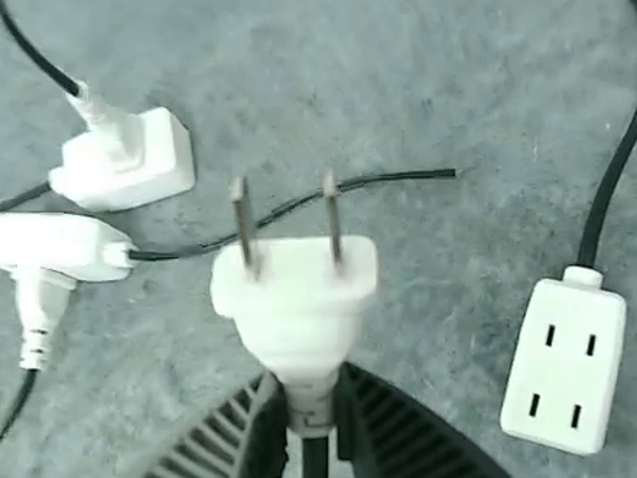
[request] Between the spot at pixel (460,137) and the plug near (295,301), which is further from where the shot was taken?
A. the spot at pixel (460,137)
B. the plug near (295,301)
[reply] A
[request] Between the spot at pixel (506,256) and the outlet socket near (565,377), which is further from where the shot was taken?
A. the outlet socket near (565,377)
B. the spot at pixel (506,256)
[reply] B
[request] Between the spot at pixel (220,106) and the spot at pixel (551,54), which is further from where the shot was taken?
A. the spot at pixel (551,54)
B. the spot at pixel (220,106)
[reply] B
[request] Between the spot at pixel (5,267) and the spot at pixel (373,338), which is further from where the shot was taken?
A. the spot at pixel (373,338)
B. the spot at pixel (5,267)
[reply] B
